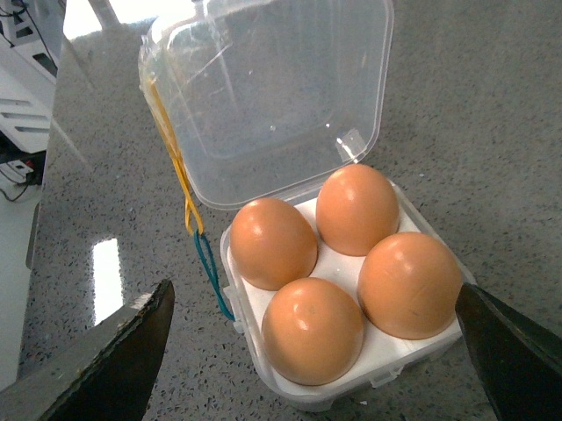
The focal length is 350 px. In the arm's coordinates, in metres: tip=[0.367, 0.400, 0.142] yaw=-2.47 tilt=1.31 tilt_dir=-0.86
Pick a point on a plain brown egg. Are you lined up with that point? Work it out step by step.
Plain brown egg: pixel (312, 329)
Spot straight below the gripper: (317, 352)
Gap right in the image ≈ -0.002 m
Gap up in the image ≈ 0.008 m
Image right, in the arm's axes = (cos(yaw), sin(yaw)) = (cos(-2.47), sin(-2.47)) = (-0.783, -0.622)
Image up, in the arm's axes = (-sin(yaw), cos(yaw)) = (0.622, -0.783)
Move = gap right × image right + gap up × image up = -0.002 × (-0.783, -0.622) + 0.008 × (0.622, -0.783) = (0.007, -0.005) m
Target = tip + move = (0.367, 0.400) + (0.007, -0.005) = (0.374, 0.395) m
Length of the move = √(0.007² + (-0.005)²) = 0.009 m
Lined up (within 0.02 m)? 0.009 < 0.02, so yes
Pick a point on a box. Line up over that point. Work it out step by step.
Box: pixel (413, 355)
Spot straight below the gripper: (317, 352)
Gap right in the image ≈ 0.037 m
Gap up in the image ≈ 0.005 m
Image right, in the arm's axes = (cos(yaw), sin(yaw)) = (cos(-2.47), sin(-2.47)) = (-0.783, -0.622)
Image up, in the arm's axes = (-sin(yaw), cos(yaw)) = (0.622, -0.783)
Move = gap right × image right + gap up × image up = 0.037 × (-0.783, -0.622) + 0.005 × (0.622, -0.783) = (-0.026, -0.027) m
Target = tip + move = (0.367, 0.400) + (-0.026, -0.027) = (0.341, 0.373) m
Length of the move = √((-0.026)² + (-0.027)²) = 0.037 m
Lined up to begin with (within 0.02 m)? 0.037 ≥ 0.02, so no
